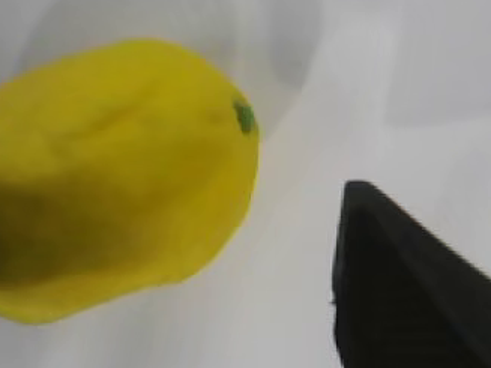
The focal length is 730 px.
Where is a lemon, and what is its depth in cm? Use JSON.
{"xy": [105, 162], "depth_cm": 11.8}
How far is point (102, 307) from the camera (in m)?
0.167
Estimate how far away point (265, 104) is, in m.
0.157
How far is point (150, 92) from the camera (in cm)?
12.5
